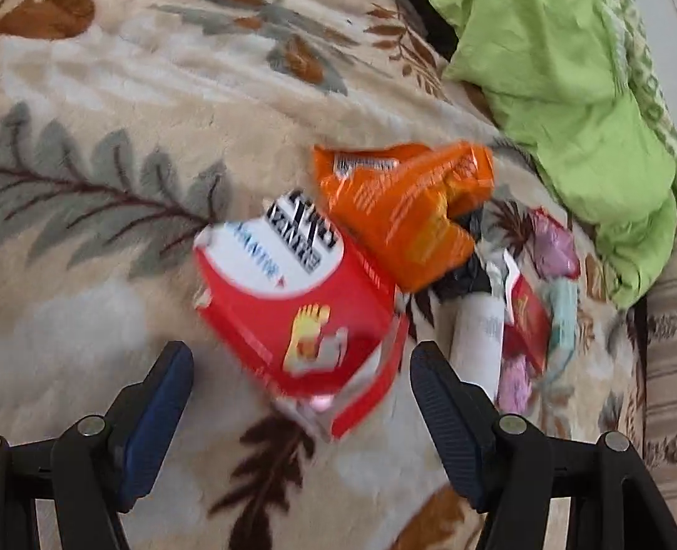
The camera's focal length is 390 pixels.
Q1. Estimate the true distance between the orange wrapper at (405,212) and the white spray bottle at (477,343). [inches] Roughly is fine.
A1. ~4 in

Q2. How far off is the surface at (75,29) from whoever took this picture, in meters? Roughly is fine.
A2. ~0.12 m

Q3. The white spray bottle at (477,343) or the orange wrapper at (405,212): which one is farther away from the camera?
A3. the white spray bottle

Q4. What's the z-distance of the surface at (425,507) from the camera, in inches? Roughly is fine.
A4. ~6 in

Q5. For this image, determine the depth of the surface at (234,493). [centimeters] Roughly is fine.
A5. ~11 cm

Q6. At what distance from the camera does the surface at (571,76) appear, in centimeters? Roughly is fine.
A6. ~40 cm

